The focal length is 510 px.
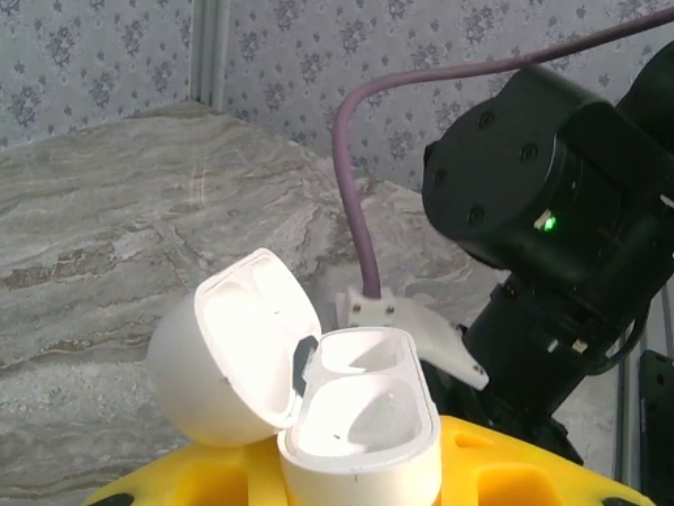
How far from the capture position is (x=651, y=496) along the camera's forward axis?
0.369 metres

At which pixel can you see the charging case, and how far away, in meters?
[361,421], 0.071 meters

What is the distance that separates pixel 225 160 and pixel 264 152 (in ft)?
0.220

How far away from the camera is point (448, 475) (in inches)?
2.64

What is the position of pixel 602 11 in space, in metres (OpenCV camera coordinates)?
(0.320, -0.291, 0.597)

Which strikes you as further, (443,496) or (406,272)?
(406,272)

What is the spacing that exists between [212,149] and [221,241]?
0.729ft

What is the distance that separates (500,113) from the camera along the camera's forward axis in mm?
183

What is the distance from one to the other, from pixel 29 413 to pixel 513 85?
352 mm

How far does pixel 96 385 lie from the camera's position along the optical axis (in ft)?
1.214

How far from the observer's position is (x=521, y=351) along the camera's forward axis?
0.228 m

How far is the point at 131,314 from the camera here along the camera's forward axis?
1.422 ft

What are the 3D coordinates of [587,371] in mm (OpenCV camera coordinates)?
(115, 54, 229)

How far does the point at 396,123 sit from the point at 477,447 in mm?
741

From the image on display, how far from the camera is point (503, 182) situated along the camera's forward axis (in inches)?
6.77

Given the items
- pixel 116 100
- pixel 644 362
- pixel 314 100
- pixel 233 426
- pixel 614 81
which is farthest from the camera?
pixel 314 100

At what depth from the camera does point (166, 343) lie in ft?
0.203
